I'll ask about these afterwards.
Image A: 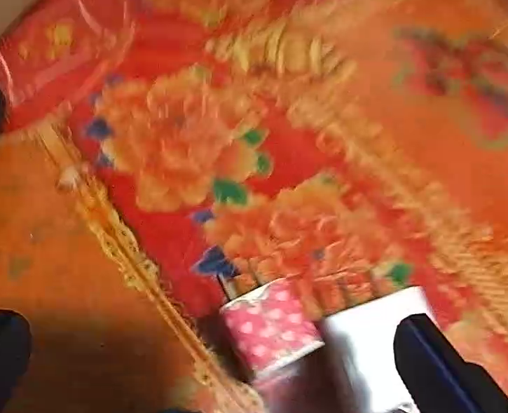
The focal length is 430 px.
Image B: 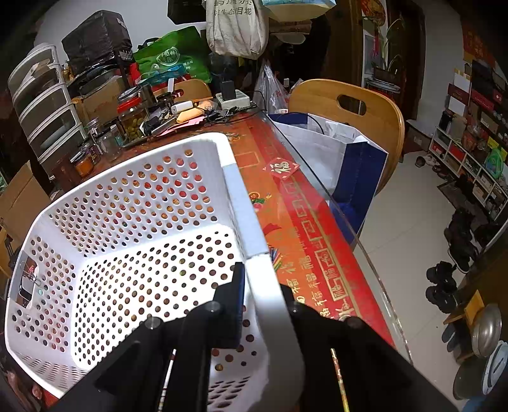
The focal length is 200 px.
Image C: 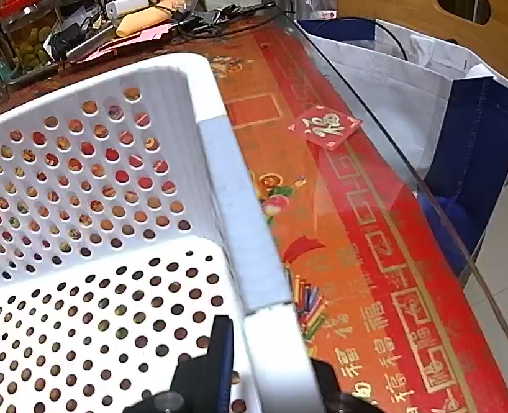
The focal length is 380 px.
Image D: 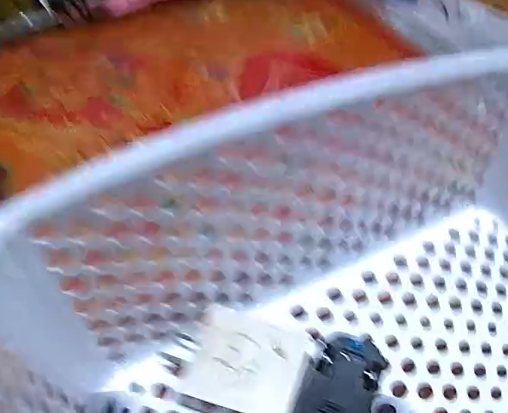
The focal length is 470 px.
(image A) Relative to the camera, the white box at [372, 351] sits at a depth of fifteen centimetres.
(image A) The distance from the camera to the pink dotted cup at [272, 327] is sixteen centimetres.
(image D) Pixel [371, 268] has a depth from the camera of twenty-seven centimetres.
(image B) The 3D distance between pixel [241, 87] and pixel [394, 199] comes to one hundred forty centimetres.
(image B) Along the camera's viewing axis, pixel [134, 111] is forty-nine centimetres out.
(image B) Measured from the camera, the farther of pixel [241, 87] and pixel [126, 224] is pixel [241, 87].
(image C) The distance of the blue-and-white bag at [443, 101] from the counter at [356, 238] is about twenty-seven centimetres.
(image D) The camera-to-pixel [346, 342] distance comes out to twenty-one centimetres.
